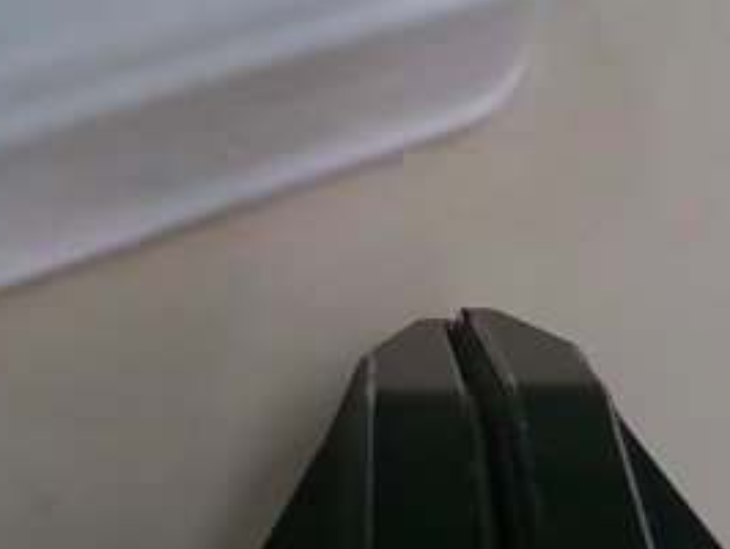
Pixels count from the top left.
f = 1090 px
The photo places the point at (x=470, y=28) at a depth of 10.1 cm.
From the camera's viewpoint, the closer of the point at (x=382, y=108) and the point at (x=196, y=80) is the point at (x=196, y=80).
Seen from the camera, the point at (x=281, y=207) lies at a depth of 11.0 cm.
